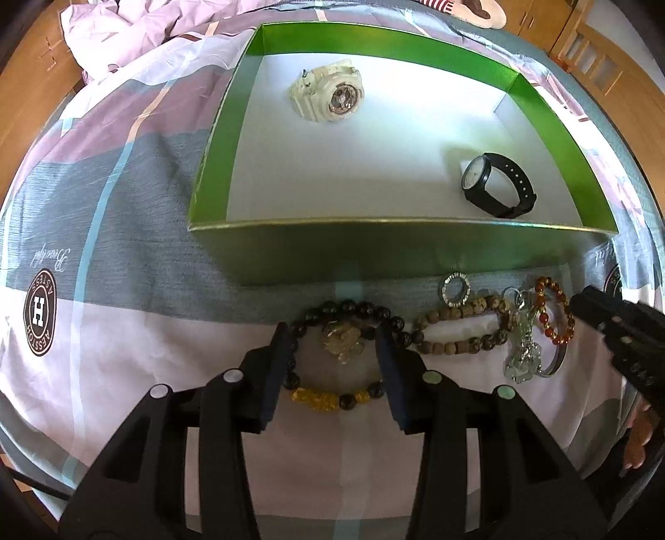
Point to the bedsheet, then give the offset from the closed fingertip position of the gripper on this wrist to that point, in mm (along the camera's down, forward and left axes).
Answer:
(125, 341), offset (15, -11, 134)

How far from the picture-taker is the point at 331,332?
0.136 meters

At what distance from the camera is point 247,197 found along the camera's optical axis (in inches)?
6.25

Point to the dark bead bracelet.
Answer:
(341, 362)

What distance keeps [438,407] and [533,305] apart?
15.4 centimetres

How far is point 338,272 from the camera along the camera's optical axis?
12.9cm

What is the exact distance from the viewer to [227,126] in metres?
0.106

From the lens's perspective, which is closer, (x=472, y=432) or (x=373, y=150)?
(x=472, y=432)

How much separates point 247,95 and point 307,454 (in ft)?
0.731

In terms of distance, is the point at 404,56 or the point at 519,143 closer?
the point at 404,56

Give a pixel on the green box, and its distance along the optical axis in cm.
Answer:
[399, 254], 10.8 cm

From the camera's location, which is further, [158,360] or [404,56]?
[404,56]

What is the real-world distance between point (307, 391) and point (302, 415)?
1.5cm

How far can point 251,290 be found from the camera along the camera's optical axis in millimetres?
140

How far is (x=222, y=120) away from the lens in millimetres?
96

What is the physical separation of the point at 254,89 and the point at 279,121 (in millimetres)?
38

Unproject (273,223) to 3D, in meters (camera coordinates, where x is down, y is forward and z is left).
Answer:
(-0.013, 0.076, 0.018)

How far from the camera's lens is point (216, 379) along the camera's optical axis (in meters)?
0.075

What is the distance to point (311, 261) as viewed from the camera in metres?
0.109

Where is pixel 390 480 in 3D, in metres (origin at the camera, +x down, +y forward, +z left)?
(0.127, 0.108, -0.034)
